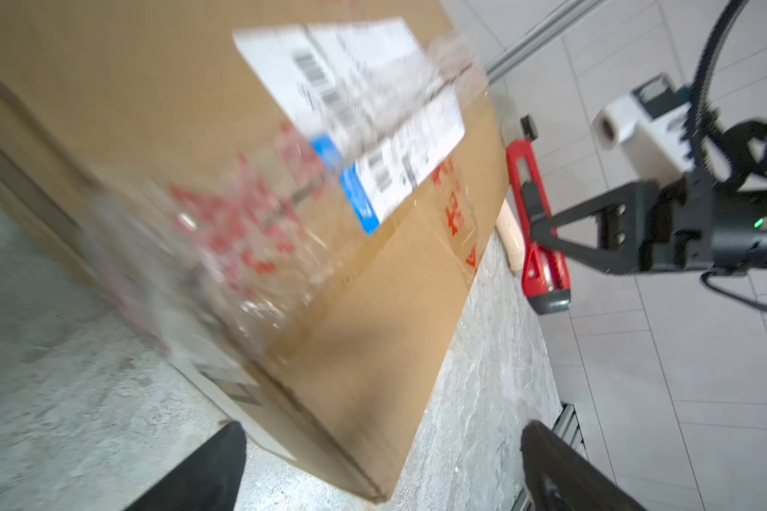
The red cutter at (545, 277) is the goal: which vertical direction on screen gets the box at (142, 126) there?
down

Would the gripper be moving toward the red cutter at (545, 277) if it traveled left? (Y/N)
N

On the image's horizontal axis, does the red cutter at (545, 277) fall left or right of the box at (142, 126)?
right

